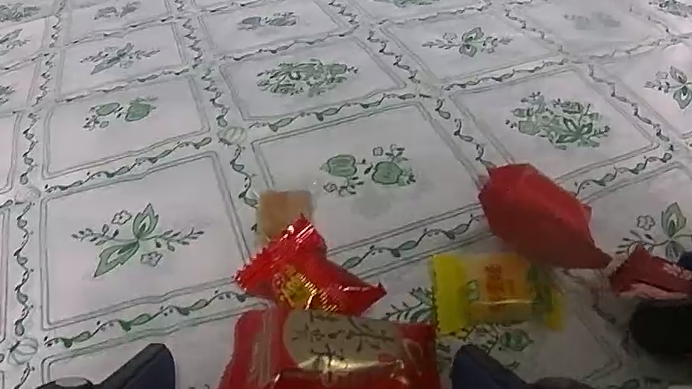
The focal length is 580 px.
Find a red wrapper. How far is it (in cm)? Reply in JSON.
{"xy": [305, 375], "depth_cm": 14.9}
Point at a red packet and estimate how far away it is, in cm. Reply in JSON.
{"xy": [534, 217], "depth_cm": 18.4}
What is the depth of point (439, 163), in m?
0.253
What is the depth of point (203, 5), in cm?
41.4
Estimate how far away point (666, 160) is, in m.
0.243
